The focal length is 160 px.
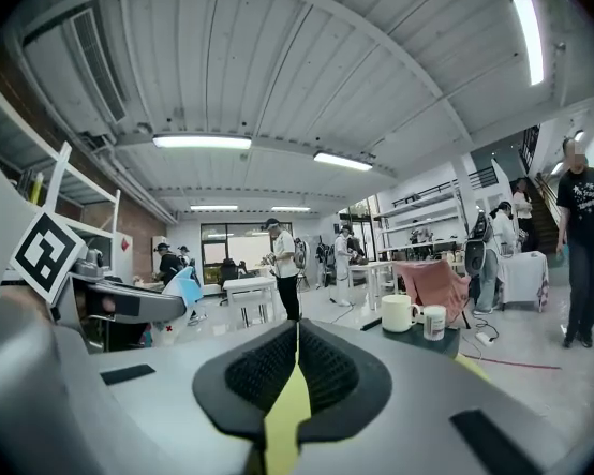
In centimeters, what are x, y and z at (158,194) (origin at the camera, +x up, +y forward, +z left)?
(107.7, 322.8, 341.6)

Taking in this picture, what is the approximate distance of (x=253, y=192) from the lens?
4087mm

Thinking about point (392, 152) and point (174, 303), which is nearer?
point (174, 303)

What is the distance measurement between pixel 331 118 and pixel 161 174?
340.8 centimetres

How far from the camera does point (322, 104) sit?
1787 millimetres

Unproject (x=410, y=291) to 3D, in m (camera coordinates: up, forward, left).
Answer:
(-0.555, 1.448, -1.182)

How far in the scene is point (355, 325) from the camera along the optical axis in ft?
6.92

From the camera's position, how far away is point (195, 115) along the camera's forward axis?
5.369 feet

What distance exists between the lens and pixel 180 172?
2792mm

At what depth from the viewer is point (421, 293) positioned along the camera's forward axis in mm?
1285

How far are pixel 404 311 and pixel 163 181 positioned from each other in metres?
4.45

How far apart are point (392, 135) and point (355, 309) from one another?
302.3cm

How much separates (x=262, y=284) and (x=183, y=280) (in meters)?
1.96

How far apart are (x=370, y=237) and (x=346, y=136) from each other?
4045mm

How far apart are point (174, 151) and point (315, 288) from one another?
5051 mm

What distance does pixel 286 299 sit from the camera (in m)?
2.28

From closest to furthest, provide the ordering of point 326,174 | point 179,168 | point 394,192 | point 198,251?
point 179,168 < point 326,174 < point 198,251 < point 394,192

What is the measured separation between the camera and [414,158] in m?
2.99

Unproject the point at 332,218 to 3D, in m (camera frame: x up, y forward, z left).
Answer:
(0.731, 6.032, -1.357)

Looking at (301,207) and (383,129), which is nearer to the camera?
(383,129)

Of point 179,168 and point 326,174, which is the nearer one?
point 179,168

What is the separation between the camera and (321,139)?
2494 mm

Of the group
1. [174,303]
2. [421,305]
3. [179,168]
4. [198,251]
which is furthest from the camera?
[198,251]
